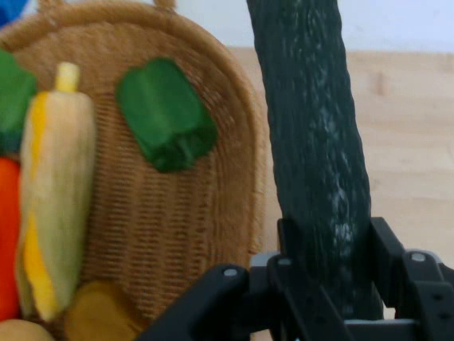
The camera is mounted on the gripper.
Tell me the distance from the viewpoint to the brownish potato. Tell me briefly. It's about 352 mm away.
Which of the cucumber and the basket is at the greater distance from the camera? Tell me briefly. The basket is further away.
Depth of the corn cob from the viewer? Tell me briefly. About 368 mm from the camera.
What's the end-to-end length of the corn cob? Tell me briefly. close to 207 mm
